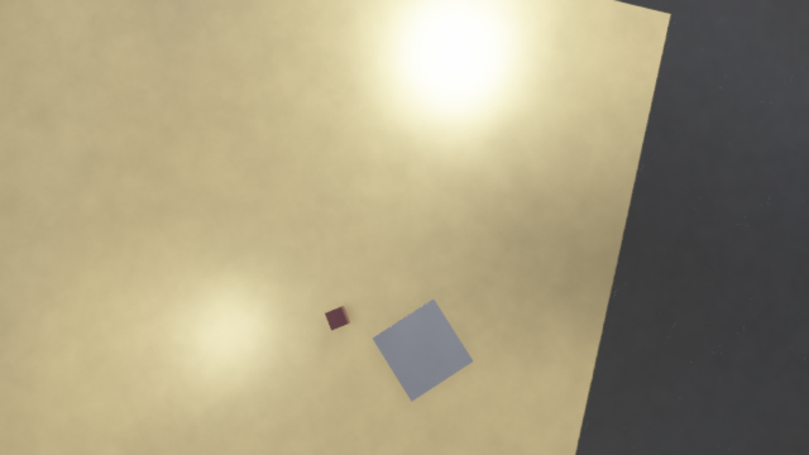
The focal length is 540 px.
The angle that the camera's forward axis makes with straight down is 6°.
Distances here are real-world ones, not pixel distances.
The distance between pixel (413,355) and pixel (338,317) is 12.4 cm.
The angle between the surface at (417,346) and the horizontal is 0°.
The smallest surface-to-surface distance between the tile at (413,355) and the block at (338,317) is 4.0 cm.
